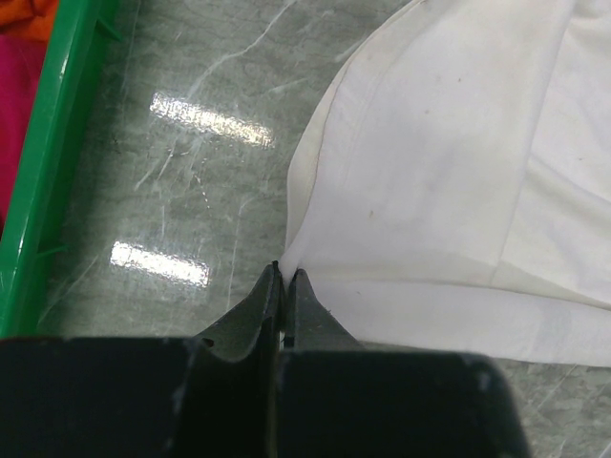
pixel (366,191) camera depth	23.7 cm.
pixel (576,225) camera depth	26.7 cm.
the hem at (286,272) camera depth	14.0 cm.
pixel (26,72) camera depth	17.9 cm.
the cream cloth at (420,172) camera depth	24.1 cm.
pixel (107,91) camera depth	22.1 cm.
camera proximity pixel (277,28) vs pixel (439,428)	Pixel (439,428).
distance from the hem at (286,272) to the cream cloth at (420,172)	14.0 cm.
